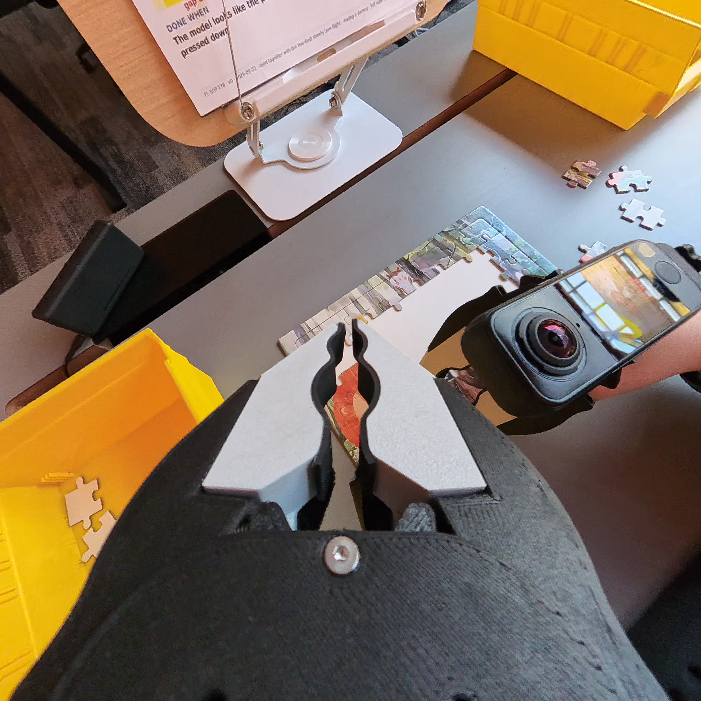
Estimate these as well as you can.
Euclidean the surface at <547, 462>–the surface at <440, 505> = 10.7 in
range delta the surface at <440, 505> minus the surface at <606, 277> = -2.4 in
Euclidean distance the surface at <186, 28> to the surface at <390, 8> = 7.2 in
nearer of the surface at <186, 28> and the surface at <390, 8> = the surface at <186, 28>
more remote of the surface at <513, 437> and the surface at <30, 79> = the surface at <30, 79>
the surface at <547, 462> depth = 10.6 in
